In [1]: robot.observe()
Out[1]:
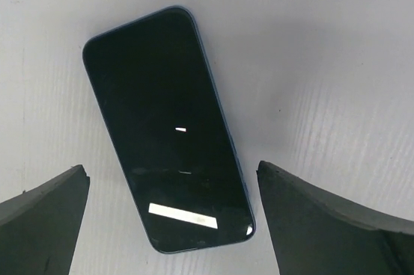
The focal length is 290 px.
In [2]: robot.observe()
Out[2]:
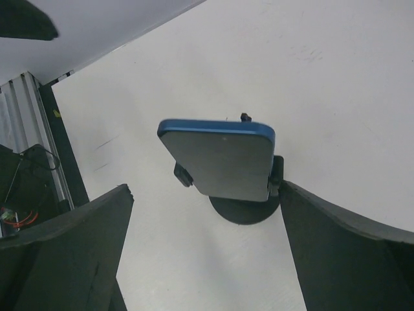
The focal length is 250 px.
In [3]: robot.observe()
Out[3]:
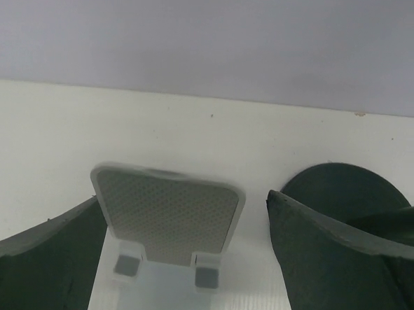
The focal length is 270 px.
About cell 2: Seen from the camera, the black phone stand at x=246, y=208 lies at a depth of 0.362 m.
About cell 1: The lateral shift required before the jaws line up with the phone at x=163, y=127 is 0.006 m left.
